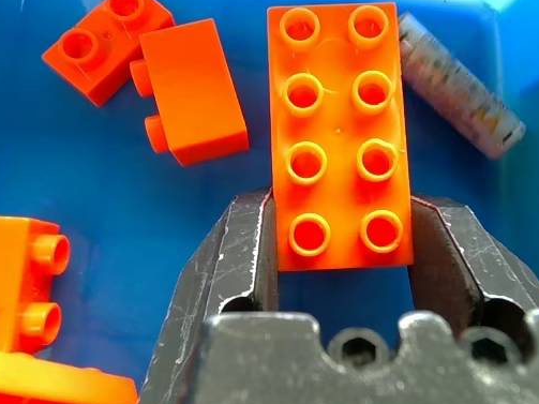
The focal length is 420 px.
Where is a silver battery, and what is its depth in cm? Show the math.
Position in the image: (436, 74)
Opposite edges: (433, 106), (467, 70)
Span in the image = √((467 - 433)² + (106 - 70)²) = 50 px
Physical span ≈ 1.4 cm
Distance = focal length · physical span / span in the image = 420 · 1.4 / 50 = 11.8 cm
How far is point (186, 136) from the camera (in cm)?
10.9
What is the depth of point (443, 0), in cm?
14.3
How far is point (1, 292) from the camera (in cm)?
9.8
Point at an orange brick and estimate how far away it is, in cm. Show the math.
Position in the image: (339, 141)
Opposite edges: (332, 6), (345, 267)
Span in the image = √((345 - 332)² + (267 - 6)²) = 261 px
Physical span ≈ 5.9 cm
Distance = focal length · physical span / span in the image = 420 · 5.9 / 261 = 9.5 cm
